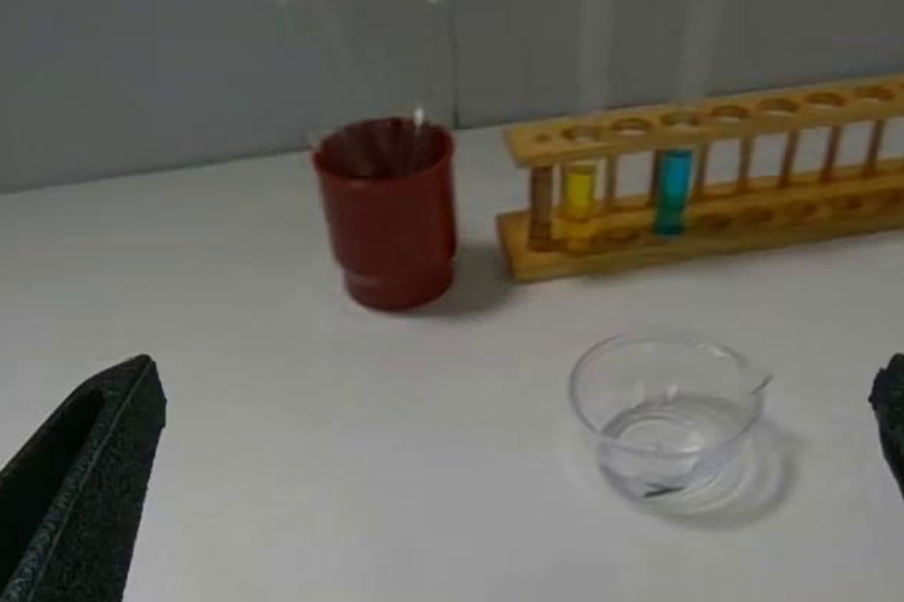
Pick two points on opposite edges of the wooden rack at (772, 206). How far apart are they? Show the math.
Actual size ≈ 9.2 cm
Edges: (836, 82), (858, 232)
Size in the image = sqrt((858 - 836)^2 + (232 - 82)^2) = 152 px
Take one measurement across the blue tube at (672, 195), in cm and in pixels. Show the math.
Actual size ≈ 5.5 cm
Edges: (668, 236), (677, 148)
Size in the image = sqrt((677 - 668)^2 + (236 - 148)^2) = 88 px
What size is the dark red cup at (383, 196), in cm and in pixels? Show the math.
Actual size ≈ 11.3 cm
Edges: (381, 119), (387, 309)
Size in the image = sqrt((387 - 381)^2 + (309 - 119)^2) = 190 px
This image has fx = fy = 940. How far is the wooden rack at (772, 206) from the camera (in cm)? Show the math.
Distance = focal length * actual size / size in the image = 940 * 9.2 / 152 = 56.9 cm
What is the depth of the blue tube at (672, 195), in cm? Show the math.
Distance = focal length * actual size / size in the image = 940 * 5.5 / 88 = 58.8 cm
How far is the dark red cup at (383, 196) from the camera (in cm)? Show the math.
Distance = focal length * actual size / size in the image = 940 * 11.3 / 190 = 55.9 cm
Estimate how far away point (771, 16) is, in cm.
70.7
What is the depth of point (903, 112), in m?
0.526
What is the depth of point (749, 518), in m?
0.426
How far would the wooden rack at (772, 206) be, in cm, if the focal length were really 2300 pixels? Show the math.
Distance = focal length * actual size / size in the image = 2300 * 9.2 / 152 = 139.2 cm
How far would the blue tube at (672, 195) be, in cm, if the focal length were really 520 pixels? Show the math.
Distance = focal length * actual size / size in the image = 520 * 5.5 / 88 = 32.5 cm
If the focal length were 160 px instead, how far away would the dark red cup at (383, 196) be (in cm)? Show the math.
Distance = focal length * actual size / size in the image = 160 * 11.3 / 190 = 9.5 cm
